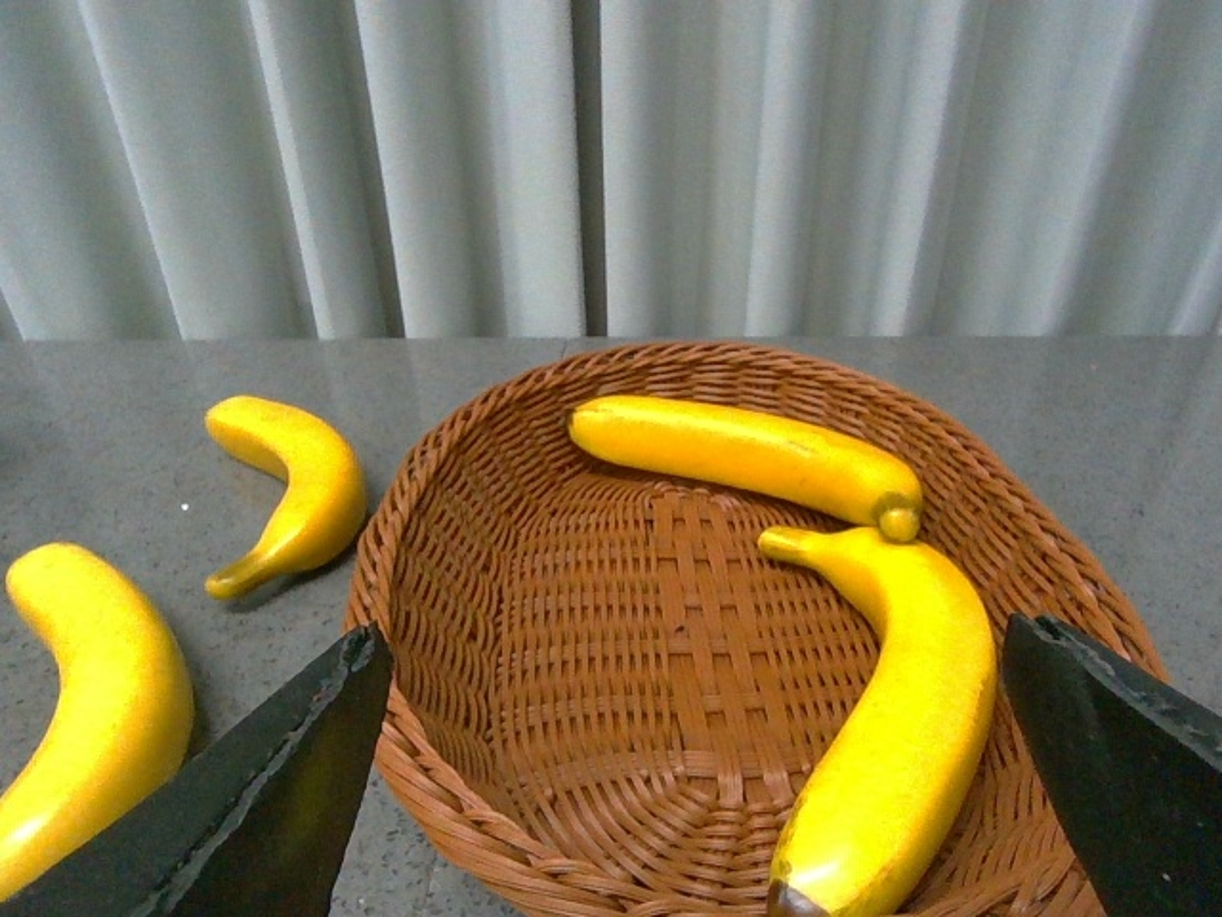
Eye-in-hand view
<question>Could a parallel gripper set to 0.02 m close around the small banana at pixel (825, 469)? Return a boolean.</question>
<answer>False</answer>
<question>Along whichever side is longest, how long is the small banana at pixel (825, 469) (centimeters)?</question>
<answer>Lengthwise, the small banana at pixel (825, 469) comes in at around 17.5 cm.</answer>
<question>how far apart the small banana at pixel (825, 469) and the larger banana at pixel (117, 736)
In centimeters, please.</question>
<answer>The estimated distance from the larger banana at pixel (117, 736) to the small banana at pixel (825, 469) is 28.8 cm.</answer>
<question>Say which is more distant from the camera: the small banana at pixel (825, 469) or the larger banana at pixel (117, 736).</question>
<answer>In this photo, of the small banana at pixel (825, 469) and the larger banana at pixel (117, 736), the more distant one is the small banana.</answer>
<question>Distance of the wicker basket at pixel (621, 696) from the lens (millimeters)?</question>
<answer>The wicker basket at pixel (621, 696) lies at roughly 283 mm from the camera.</answer>
